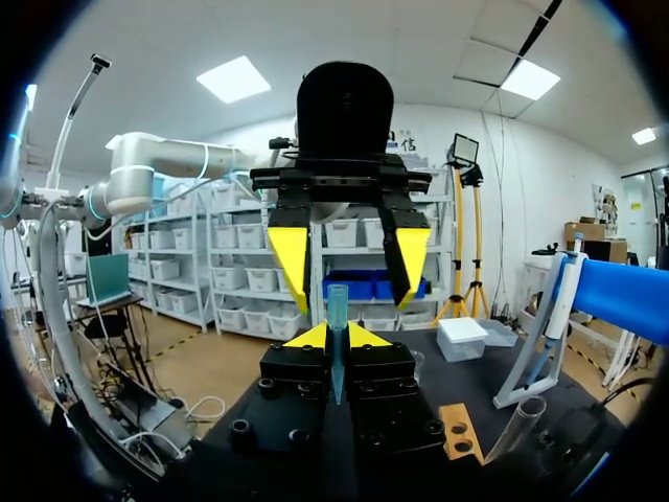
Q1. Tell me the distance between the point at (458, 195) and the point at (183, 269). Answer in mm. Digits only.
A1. 3539

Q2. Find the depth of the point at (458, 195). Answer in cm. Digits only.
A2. 154.8

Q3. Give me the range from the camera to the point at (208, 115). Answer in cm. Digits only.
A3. 208.0

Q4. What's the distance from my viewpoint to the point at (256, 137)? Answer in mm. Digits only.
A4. 2471

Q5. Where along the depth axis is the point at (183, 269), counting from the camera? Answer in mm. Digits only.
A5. 2680

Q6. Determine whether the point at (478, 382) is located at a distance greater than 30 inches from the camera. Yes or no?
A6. No

